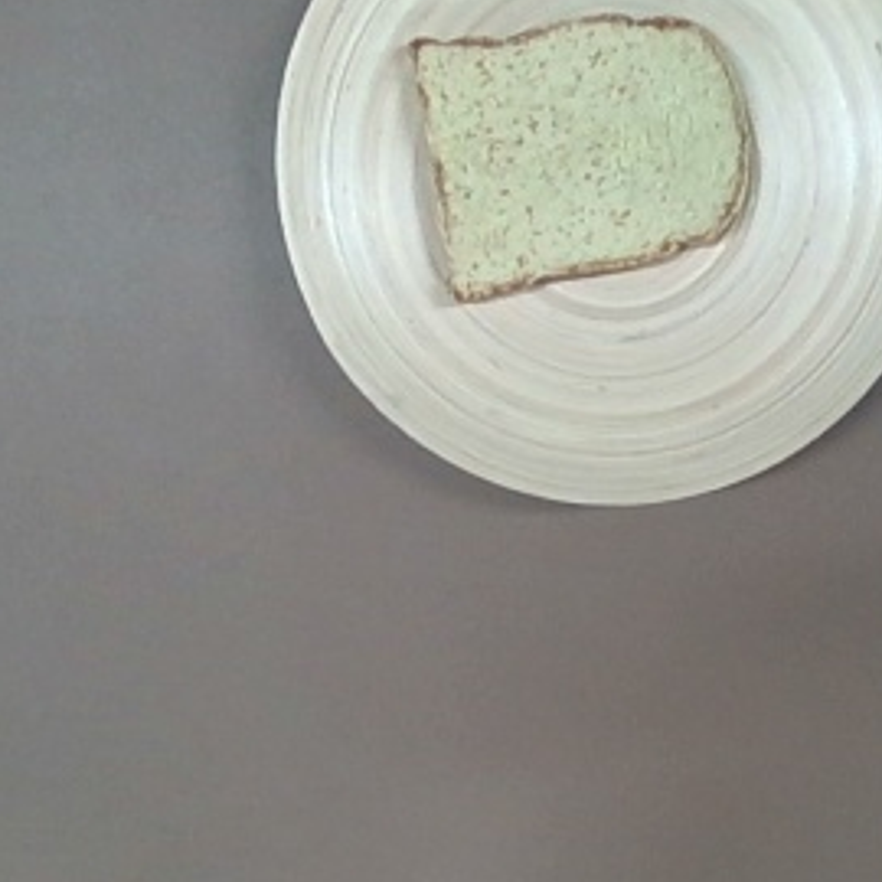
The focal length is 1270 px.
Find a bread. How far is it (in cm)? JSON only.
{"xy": [592, 145], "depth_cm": 57.3}
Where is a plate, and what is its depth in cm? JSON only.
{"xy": [664, 380], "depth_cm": 59.9}
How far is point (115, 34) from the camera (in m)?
0.597
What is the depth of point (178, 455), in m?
0.634
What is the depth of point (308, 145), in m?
0.575
